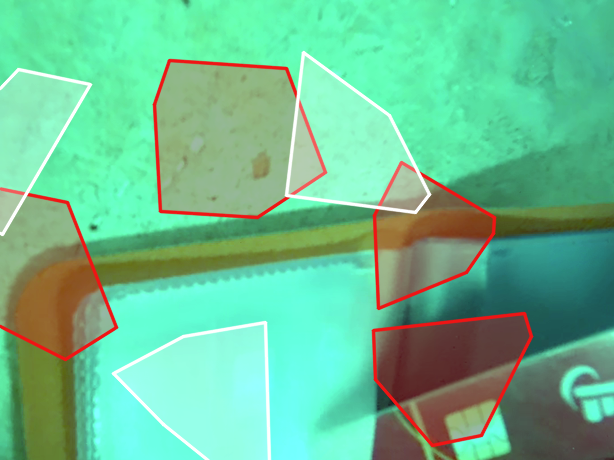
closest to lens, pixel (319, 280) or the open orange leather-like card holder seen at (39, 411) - the open orange leather-like card holder seen at (39, 411)
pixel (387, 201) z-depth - 11.7 cm
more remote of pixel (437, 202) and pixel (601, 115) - pixel (601, 115)
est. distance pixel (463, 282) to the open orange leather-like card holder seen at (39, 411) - 8.5 cm
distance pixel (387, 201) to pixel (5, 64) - 7.1 cm
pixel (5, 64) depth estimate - 6.8 cm
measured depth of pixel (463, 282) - 12.8 cm
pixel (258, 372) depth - 9.9 cm
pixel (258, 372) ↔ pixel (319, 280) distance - 1.8 cm
